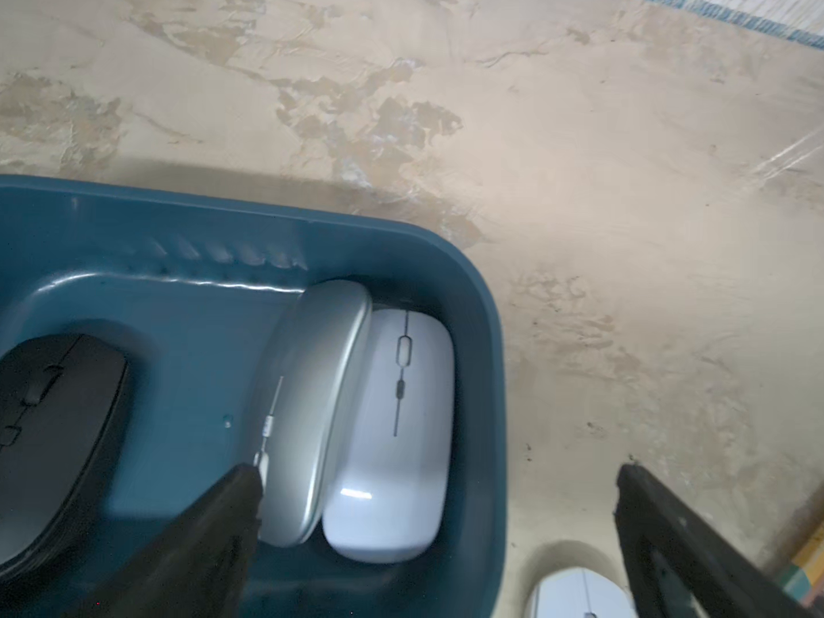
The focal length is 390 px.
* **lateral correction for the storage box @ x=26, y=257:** Left: 19.8cm.
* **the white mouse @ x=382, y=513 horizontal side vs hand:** Left.
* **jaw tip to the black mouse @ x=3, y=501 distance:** 17.8cm.
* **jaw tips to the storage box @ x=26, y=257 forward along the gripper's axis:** 10.3cm.
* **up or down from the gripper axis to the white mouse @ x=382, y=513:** Down.
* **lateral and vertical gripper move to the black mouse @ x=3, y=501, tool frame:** Left: 16.8cm / down: 5.2cm.
